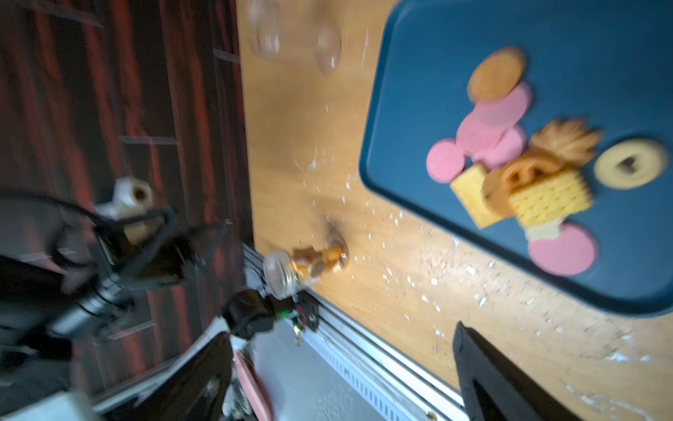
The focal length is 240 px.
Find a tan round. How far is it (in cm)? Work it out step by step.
Location: (496, 76)
Edges: (482, 61), (511, 90)
Size in pixels = √((511 - 482)² + (90 - 61)²) = 41 px
Real size ≈ 3.8 cm
Distance = focal length · real size / size in pixels = 240 · 3.8 / 41 = 22.2 cm
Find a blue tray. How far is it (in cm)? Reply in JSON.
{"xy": [597, 47], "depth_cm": 17.3}
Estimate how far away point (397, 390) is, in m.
0.361
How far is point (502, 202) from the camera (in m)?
0.214
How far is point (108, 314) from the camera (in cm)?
27.8
